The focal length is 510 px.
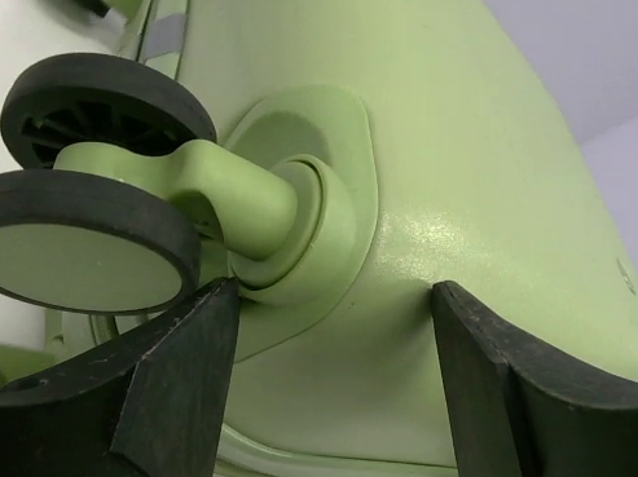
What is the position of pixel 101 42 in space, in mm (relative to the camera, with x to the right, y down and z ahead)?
(-171, -155, 405)

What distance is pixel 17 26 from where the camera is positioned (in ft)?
1.166

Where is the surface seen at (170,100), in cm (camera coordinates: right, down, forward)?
(-4.1, -3.8, 14.1)

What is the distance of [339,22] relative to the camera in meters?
0.190

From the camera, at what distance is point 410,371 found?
0.155m

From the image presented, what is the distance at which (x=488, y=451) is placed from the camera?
3.76 inches

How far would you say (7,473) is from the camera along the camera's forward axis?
2.25 inches

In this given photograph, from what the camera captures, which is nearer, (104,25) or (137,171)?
(137,171)

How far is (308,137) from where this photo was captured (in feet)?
0.552

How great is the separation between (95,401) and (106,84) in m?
0.089

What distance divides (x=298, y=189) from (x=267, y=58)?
0.247 ft

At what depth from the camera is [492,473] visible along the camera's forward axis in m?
0.094

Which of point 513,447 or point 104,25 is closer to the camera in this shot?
point 513,447

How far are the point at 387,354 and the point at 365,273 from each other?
0.096ft

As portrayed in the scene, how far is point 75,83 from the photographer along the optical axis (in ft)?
0.428

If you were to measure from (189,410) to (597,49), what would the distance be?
2.545 feet

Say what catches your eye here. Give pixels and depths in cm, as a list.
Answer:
- shell (458, 179): 18.1 cm
- green-and-black caster wheel (77, 250): 12.0 cm

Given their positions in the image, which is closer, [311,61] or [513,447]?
[513,447]
